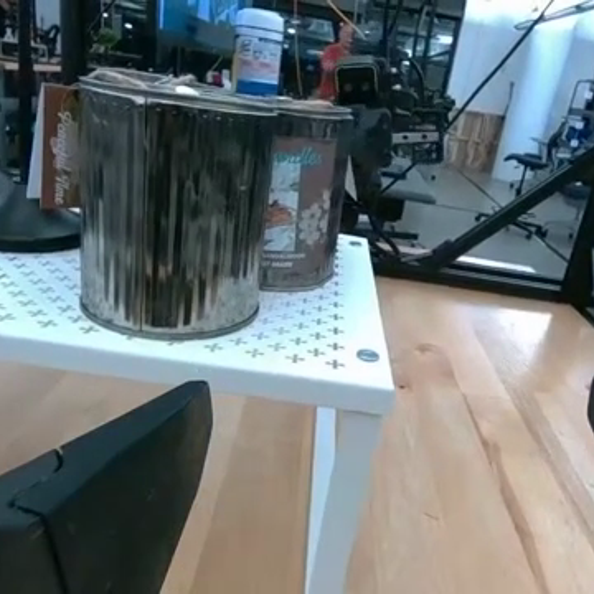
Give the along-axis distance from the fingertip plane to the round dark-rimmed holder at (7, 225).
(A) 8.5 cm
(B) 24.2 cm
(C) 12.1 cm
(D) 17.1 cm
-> (D)
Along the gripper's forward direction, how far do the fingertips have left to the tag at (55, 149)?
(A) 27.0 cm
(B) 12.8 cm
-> (B)
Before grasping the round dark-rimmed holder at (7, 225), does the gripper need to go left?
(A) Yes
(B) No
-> (A)
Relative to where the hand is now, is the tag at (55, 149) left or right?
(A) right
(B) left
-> (B)
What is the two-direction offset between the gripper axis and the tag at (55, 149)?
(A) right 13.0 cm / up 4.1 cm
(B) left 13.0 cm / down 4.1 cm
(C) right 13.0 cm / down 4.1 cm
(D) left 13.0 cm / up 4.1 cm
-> (D)
